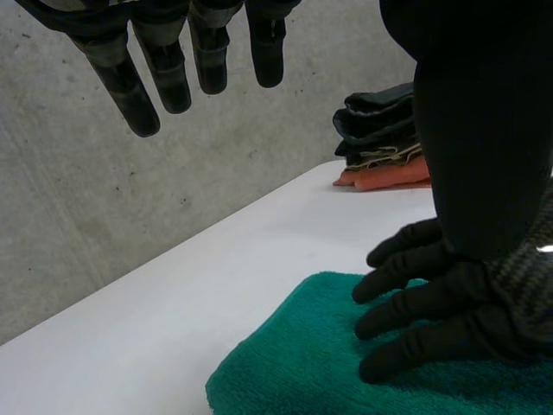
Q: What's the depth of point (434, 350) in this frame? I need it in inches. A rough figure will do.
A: 7 in.
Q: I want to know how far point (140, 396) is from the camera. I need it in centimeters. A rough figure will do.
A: 31 cm.
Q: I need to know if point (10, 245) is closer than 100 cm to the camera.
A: Yes.
